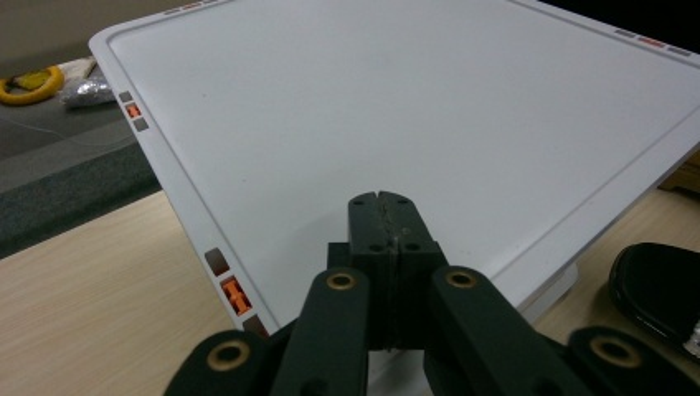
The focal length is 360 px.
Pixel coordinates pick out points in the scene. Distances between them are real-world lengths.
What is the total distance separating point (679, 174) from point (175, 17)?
43.7 cm

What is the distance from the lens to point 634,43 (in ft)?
0.61

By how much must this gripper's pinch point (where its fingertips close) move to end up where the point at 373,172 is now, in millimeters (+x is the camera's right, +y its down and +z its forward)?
(-2, -16, 3)

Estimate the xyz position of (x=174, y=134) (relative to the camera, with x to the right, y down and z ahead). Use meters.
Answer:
(-0.072, -0.026, 0.147)

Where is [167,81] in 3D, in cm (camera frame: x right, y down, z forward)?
(-8.9, -5.7, 17.4)

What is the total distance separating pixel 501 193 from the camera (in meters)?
0.11

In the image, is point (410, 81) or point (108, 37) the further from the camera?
point (108, 37)

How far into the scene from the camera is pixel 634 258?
0.927ft

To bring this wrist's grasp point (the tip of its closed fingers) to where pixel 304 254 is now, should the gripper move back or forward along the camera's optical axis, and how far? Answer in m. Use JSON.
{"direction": "back", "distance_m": 0.022}

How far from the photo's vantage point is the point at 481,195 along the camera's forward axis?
0.10 meters

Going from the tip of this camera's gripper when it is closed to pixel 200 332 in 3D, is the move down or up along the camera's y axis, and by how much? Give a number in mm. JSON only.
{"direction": "down", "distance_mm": 92}

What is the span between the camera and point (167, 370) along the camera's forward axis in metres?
0.25

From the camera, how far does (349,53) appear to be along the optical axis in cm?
18.8

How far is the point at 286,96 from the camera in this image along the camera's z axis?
0.16 m

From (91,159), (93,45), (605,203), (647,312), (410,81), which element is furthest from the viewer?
(91,159)

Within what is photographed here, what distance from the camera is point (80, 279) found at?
29.6cm

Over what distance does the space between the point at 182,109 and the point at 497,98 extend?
141 millimetres

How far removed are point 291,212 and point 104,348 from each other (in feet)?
0.82

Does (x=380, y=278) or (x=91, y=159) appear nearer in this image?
(x=380, y=278)

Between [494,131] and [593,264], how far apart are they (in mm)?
226

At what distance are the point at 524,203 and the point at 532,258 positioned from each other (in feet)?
0.11

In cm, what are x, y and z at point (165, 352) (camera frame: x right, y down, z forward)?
(-13.2, 11.1, 25.6)

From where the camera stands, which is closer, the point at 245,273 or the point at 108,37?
the point at 245,273

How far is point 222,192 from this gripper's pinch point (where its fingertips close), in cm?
5.6

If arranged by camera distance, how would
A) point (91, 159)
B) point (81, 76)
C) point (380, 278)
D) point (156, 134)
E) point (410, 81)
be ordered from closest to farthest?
point (380, 278)
point (156, 134)
point (410, 81)
point (91, 159)
point (81, 76)

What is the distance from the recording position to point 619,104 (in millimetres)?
154

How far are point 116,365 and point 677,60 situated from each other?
1.256 feet
